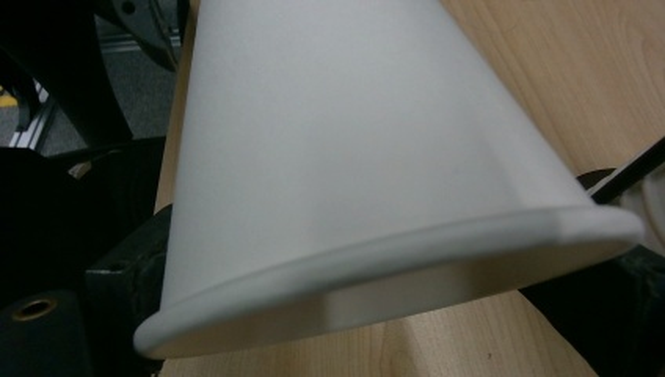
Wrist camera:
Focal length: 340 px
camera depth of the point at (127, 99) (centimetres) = 102.3
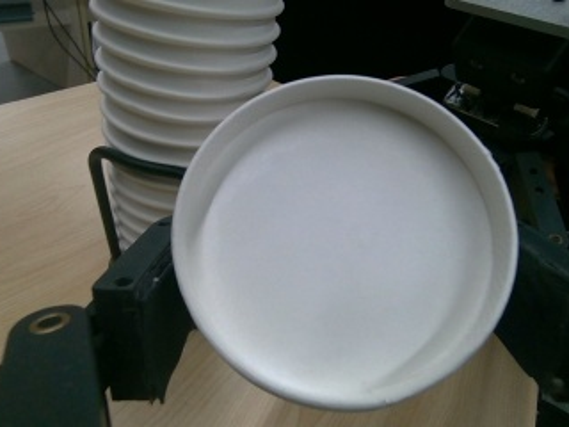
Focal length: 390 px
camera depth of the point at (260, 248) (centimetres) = 7.8
